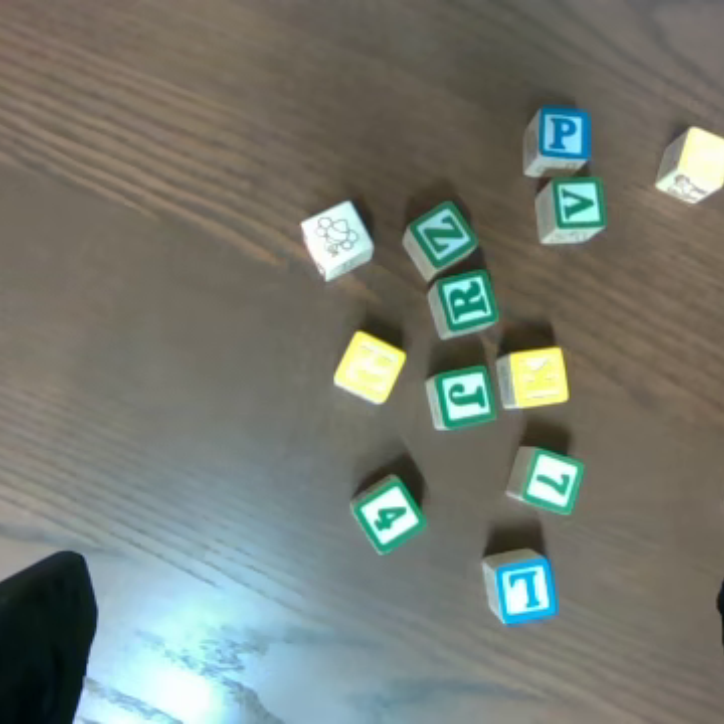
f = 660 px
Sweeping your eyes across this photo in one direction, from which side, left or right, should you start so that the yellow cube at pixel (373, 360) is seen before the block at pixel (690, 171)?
Left

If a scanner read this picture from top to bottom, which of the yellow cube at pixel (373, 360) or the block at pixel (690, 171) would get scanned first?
The block

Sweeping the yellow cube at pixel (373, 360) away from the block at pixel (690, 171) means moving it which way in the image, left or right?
Left

